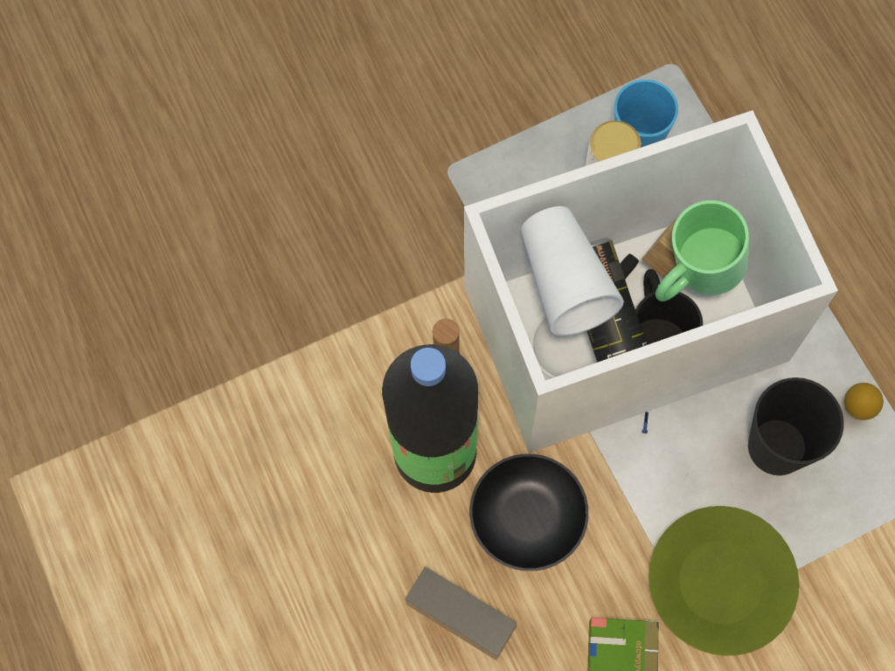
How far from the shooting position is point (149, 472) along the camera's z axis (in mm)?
1565

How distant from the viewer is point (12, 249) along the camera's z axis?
2571 mm

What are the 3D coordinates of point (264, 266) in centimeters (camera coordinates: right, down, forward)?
(-31.7, -12.0, 255.5)

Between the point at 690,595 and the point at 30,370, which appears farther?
the point at 30,370

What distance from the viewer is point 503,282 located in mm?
1391

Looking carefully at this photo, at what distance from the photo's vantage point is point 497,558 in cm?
150.5

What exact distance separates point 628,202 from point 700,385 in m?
0.207

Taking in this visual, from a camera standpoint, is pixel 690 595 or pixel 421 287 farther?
pixel 421 287

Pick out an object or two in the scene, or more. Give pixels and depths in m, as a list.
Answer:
- ball [863, 401]: 1.538 m
- cup [647, 109]: 1.636 m

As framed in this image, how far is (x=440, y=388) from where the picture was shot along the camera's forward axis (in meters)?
1.294

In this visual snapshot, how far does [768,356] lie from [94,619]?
74.7cm

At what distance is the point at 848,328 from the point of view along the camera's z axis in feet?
8.223

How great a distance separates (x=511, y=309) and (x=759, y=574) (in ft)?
1.304

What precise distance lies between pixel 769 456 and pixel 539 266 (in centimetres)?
30.1

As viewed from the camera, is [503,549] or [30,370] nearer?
[503,549]

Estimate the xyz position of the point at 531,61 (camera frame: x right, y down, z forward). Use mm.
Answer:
(153, -496, 2676)

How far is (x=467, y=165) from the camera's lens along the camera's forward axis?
167.2cm

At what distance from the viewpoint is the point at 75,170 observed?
2.617 m
